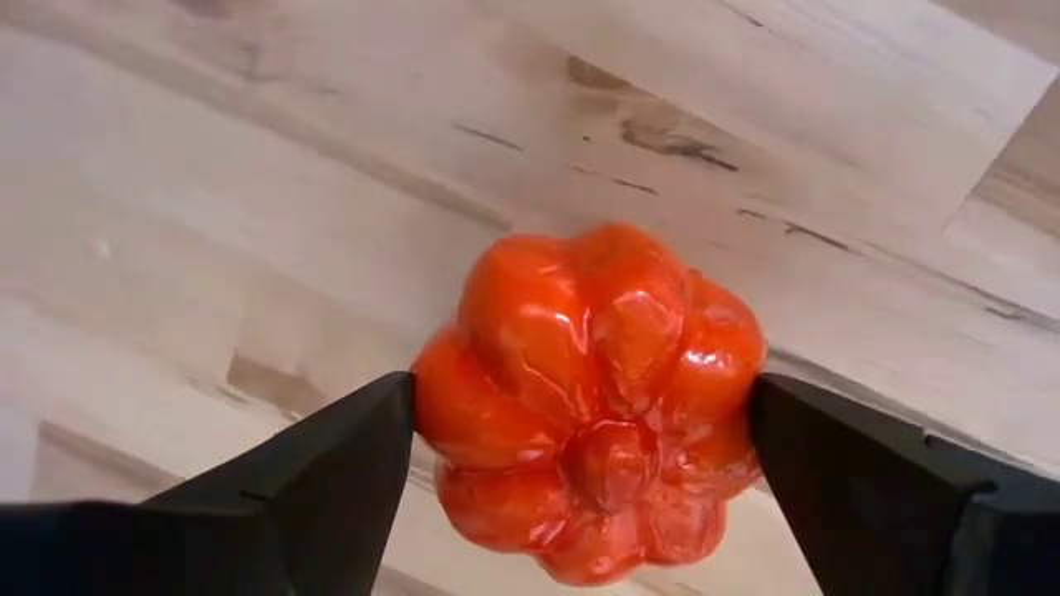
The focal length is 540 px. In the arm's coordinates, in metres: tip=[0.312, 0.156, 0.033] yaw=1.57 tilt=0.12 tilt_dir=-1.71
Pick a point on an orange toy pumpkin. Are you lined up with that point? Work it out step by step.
Orange toy pumpkin: pixel (587, 399)
Going straight down, the gripper lands at: (589, 392)
Offset right in the image ≈ -0.001 m
Offset up in the image ≈ 0.004 m
Image right, in the arm's axes = (cos(yaw), sin(yaw)) = (cos(1.57), sin(1.57)) = (0.001, 1.000)
Image up, in the arm's axes = (-sin(yaw), cos(yaw)) = (-1.000, 0.001)
Move = offset right * image right + offset up * image up = -0.001 * (0.001, 1.000) + 0.004 * (-1.000, 0.001) = (-0.004, -0.001) m
Target = tip + move = (0.312, 0.156) + (-0.004, -0.001) = (0.308, 0.155) m
Distance to move = sqrt((-0.004)^2 + (-0.001)^2) = 0.004 m
Lined up (within 0.02 m)? 0.004 < 0.02, so yes
